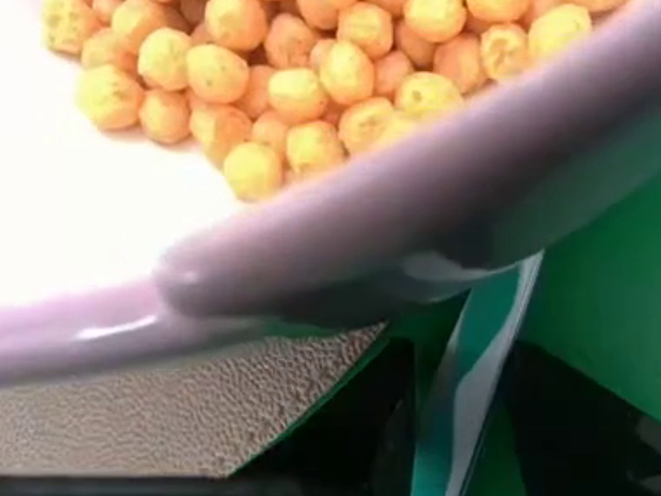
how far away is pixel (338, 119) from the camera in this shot Around 10.4 cm
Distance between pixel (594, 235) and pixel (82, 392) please Around 12.1 cm
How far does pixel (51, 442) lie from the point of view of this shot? Around 14.0 cm
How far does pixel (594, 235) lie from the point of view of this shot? Around 10.4 cm
